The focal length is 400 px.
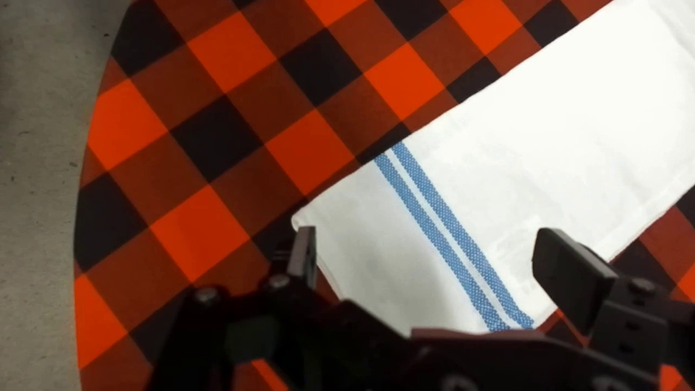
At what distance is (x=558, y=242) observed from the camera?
145 mm

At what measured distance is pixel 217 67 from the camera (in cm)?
25.1

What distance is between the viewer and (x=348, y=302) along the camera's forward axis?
3.97 inches

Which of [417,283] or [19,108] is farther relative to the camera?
[19,108]

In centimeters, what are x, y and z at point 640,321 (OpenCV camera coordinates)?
(6.9, 3.0, 9.4)

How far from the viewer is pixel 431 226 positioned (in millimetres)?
248

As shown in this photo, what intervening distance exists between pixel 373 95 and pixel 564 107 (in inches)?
5.25

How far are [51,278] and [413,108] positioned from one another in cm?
95.5

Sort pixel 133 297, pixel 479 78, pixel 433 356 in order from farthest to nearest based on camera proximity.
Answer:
1. pixel 479 78
2. pixel 133 297
3. pixel 433 356

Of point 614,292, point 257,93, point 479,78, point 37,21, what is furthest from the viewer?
point 37,21

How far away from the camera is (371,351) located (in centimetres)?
8.4

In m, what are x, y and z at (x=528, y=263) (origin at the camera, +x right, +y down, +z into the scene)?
(0.114, 0.043, 0.252)

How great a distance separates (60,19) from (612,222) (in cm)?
121.0

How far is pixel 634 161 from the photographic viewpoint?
0.276 metres

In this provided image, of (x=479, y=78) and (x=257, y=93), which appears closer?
(x=257, y=93)

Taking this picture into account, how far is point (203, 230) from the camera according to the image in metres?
0.232

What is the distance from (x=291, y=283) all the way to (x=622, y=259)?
0.247 meters

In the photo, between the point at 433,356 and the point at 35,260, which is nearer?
the point at 433,356

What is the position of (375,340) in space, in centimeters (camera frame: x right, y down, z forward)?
(0.6, 3.2, 8.7)

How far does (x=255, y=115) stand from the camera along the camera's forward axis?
0.815 feet

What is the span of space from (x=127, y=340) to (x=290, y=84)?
0.175 meters

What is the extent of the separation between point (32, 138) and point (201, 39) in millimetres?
918

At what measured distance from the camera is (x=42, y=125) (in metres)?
0.928
